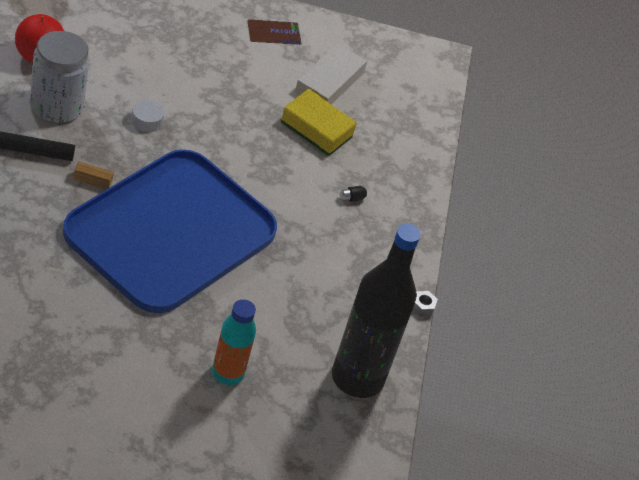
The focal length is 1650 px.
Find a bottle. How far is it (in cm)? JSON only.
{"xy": [378, 320], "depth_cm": 214.1}
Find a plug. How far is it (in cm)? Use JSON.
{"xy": [353, 193], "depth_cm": 249.1}
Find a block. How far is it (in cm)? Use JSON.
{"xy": [93, 175], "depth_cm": 241.1}
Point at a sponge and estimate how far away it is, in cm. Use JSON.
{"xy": [319, 122], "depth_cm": 255.8}
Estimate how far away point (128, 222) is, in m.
2.389
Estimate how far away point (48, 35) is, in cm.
244.2
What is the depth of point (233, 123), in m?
2.569
